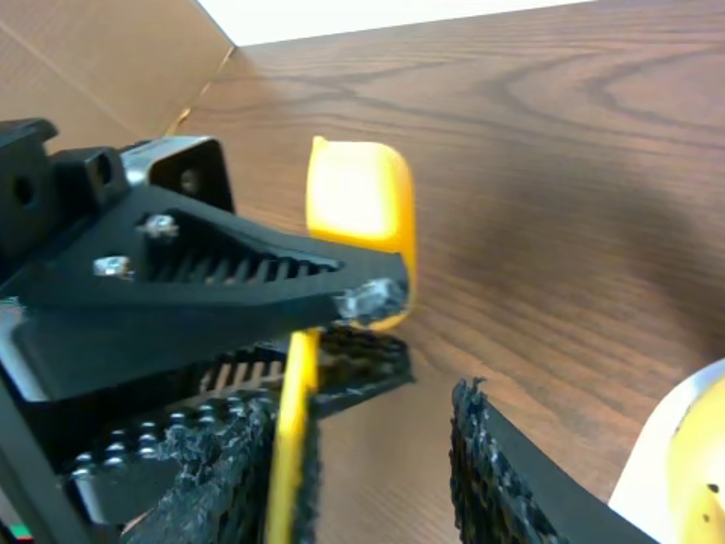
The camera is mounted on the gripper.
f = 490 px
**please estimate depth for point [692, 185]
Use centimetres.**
30.7cm

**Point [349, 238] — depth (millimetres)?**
130mm

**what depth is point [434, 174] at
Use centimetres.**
42.4cm

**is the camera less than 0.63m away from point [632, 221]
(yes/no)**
yes

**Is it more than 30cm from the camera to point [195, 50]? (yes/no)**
yes

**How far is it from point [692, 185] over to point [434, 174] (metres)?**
0.187m

